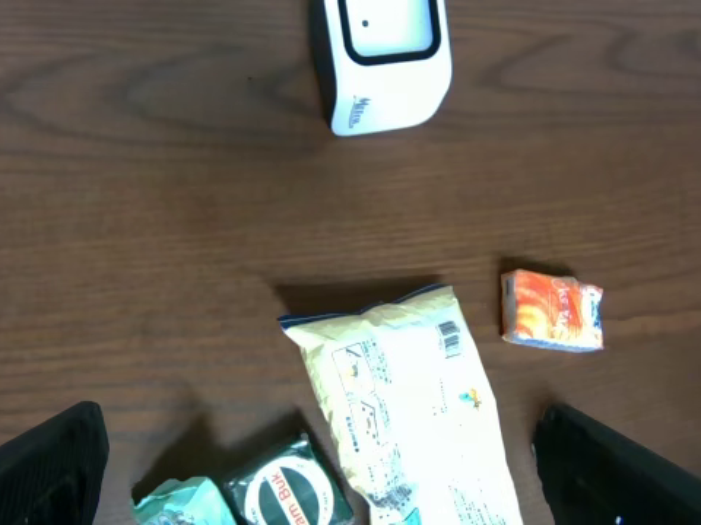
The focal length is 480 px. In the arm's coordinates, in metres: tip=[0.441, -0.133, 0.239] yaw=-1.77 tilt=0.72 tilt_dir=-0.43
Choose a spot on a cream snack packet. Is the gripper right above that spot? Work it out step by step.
Cream snack packet: pixel (403, 393)
Spot straight below the gripper: (248, 393)
Error right in the image ≈ 0.092 m
Error up in the image ≈ 0.002 m
Image right, in the arm's axes = (cos(yaw), sin(yaw)) = (cos(-1.77), sin(-1.77)) = (-0.198, -0.980)
Image up, in the arm's axes = (-sin(yaw), cos(yaw)) = (0.980, -0.198)
Move = error right * image right + error up * image up = 0.092 * (-0.198, -0.980) + 0.002 * (0.980, -0.198) = (-0.016, -0.091) m
New position = tip + move = (0.441, -0.133) + (-0.016, -0.091) = (0.425, -0.224) m
Distance to move = sqrt((-0.016)^2 + (-0.091)^2) = 0.092 m
Lined up (within 0.02 m)? 0.092 >= 0.02, so no
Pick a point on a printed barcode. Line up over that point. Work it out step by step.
Printed barcode: pixel (449, 328)
Spot straight below the gripper: (248, 393)
Error right in the image ≈ 0.127 m
Error up in the image ≈ 0.043 m
Image right, in the arm's axes = (cos(yaw), sin(yaw)) = (cos(-1.77), sin(-1.77)) = (-0.198, -0.980)
Image up, in the arm's axes = (-sin(yaw), cos(yaw)) = (0.980, -0.198)
Move = error right * image right + error up * image up = 0.127 * (-0.198, -0.980) + 0.043 * (0.980, -0.198) = (0.017, -0.133) m
New position = tip + move = (0.441, -0.133) + (0.017, -0.133) = (0.458, -0.266) m
Distance to move = sqrt(0.017^2 + (-0.133)^2) = 0.134 m
Lined up already (within 0.02 m)? 0.134 >= 0.02, so no
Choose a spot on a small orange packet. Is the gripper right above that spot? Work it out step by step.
Small orange packet: pixel (549, 304)
Spot straight below the gripper: (248, 393)
Error right in the image ≈ 0.212 m
Error up in the image ≈ 0.064 m
Image right, in the arm's axes = (cos(yaw), sin(yaw)) = (cos(-1.77), sin(-1.77)) = (-0.198, -0.980)
Image up, in the arm's axes = (-sin(yaw), cos(yaw)) = (0.980, -0.198)
Move = error right * image right + error up * image up = 0.212 * (-0.198, -0.980) + 0.064 * (0.980, -0.198) = (0.021, -0.220) m
New position = tip + move = (0.441, -0.133) + (0.021, -0.220) = (0.462, -0.353) m
Distance to move = sqrt(0.021^2 + (-0.220)^2) = 0.221 m
Lined up (within 0.02 m)? 0.221 >= 0.02, so no
